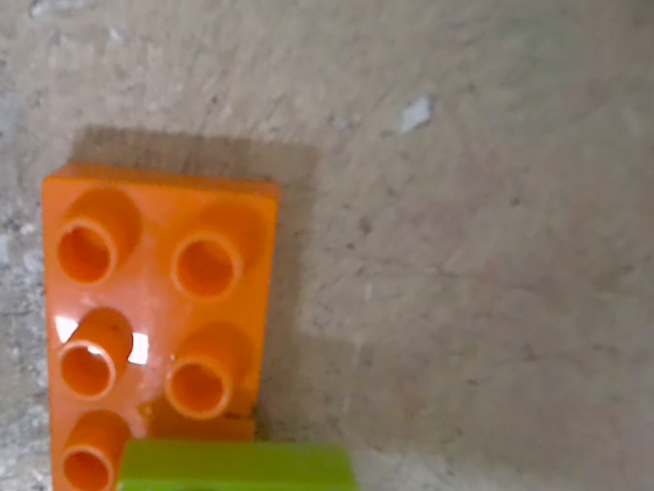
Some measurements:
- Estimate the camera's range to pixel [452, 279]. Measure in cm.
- 9.7cm
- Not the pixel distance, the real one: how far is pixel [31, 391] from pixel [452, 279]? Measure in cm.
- 6.9cm
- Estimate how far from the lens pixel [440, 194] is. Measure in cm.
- 9.3cm
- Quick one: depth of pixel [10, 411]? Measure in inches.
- 4.0in
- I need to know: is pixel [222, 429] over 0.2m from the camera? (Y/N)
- N
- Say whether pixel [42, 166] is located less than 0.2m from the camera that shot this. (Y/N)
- Y
